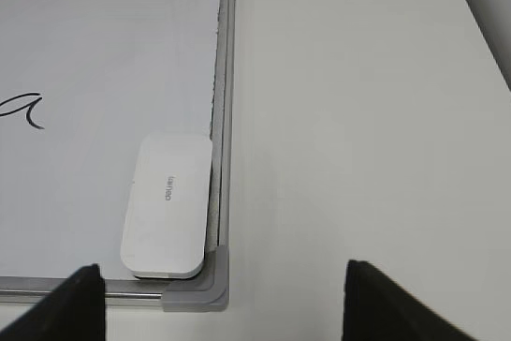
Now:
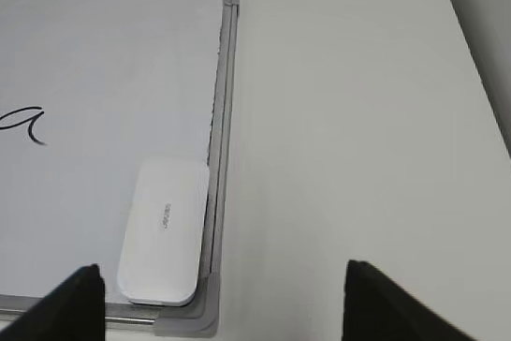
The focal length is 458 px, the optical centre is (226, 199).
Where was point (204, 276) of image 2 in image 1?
[211, 250]
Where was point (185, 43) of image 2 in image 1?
[183, 25]
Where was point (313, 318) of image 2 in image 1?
[328, 286]
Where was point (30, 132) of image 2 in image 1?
[28, 117]
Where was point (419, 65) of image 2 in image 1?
[424, 33]
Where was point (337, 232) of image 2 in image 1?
[348, 201]
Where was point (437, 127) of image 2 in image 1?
[446, 93]
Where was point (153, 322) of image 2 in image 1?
[160, 296]
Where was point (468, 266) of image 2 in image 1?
[488, 227]
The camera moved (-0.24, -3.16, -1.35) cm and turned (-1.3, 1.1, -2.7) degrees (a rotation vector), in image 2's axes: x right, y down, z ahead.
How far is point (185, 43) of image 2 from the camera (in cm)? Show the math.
Same point in image 1: (183, 25)
Lens distortion: small
Corrected for the turn = (183, 25) rotated by (1.3, -1.1, 2.7) degrees = (182, 11)
Shift in y = 11 - 43 = -32 px
Pixels from centre = 11 - 199 = -188 px
Depth = (focal length × move down - pixels from centre × move ahead) / shift = (458 × (-3.16) - (-188) × (-1.35)) / (-32) = (-1447.28 - 253.8) / (-32) = -1701.08 / (-32) = 53.2 cm
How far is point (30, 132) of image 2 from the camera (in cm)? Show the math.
Same point in image 1: (28, 117)
Lens distortion: small
Corrected for the turn = (28, 117) rotated by (1.3, -1.1, 2.7) degrees = (21, 96)
Shift in y = 96 - 132 = -36 px
Pixels from centre = 96 - 199 = -103 px
Depth = (focal length × move down - pixels from centre × move ahead) / shift = (458 × (-3.16) - (-103) × (-1.35)) / (-36) = (-1447.28 - 139.05) / (-36) = -1586.33 / (-36) = 44.1 cm
